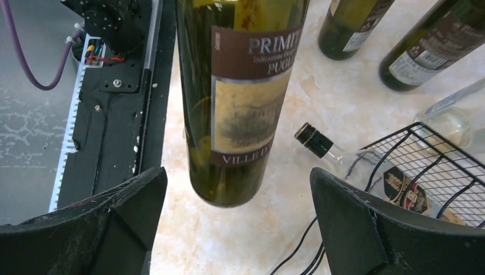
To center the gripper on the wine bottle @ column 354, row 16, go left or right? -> right
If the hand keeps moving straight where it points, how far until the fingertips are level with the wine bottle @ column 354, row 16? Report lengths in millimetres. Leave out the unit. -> 259
